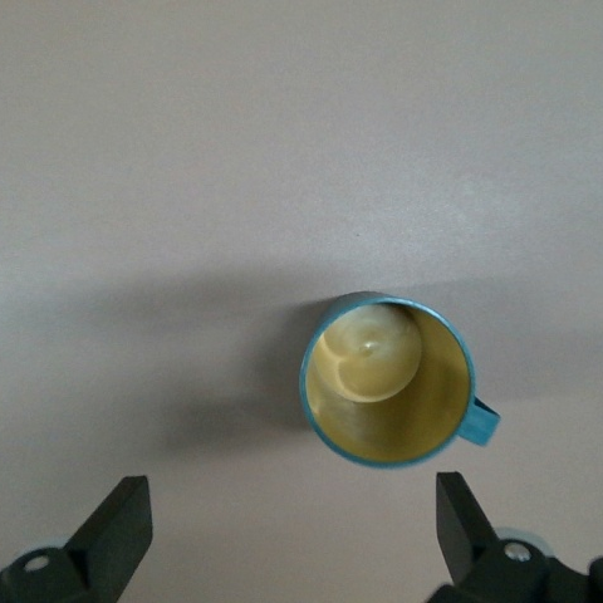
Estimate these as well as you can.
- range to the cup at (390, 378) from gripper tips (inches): 6.6
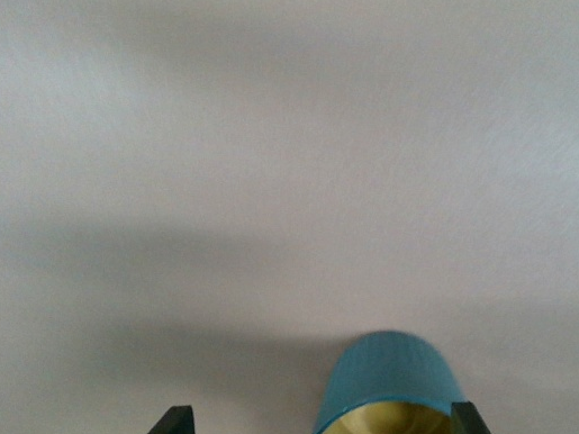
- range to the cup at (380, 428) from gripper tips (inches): 4.1
